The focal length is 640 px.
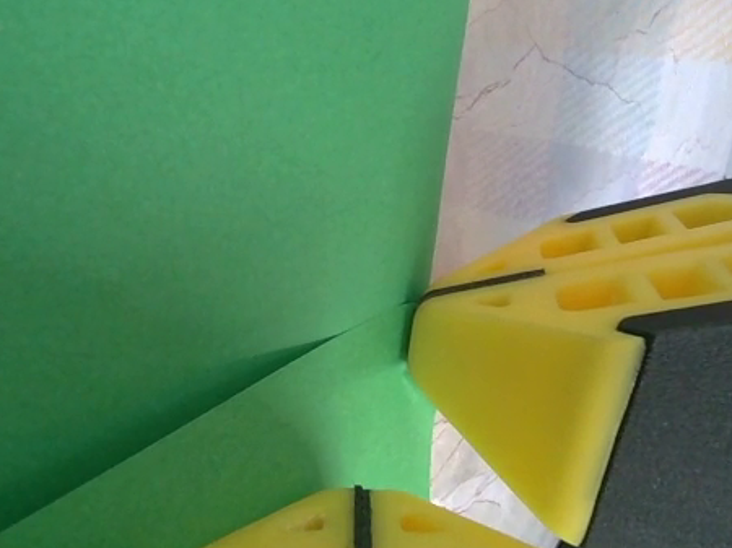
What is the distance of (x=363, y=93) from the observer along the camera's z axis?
88 mm

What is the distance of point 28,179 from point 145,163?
12mm

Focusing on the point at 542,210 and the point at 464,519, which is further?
the point at 542,210

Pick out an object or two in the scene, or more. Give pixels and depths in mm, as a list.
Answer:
- paper (140, 137): 61 mm

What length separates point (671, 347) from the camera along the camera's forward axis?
80 millimetres

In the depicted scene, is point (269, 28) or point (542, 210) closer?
point (269, 28)

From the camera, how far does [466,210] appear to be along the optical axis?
4.94 inches

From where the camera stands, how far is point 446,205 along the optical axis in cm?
11.7

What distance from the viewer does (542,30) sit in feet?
0.433

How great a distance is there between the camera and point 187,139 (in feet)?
0.215

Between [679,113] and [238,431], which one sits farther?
[679,113]

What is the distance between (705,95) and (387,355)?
0.287m

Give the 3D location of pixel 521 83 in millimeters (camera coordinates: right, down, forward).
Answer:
(32, -39, 131)

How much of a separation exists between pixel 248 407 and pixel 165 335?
18 mm

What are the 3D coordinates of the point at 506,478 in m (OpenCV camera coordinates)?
(0.022, 0.032, 0.099)

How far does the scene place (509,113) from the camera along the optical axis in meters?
0.130

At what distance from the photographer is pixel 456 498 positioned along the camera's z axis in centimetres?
16.8

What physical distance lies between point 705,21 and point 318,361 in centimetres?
26.0
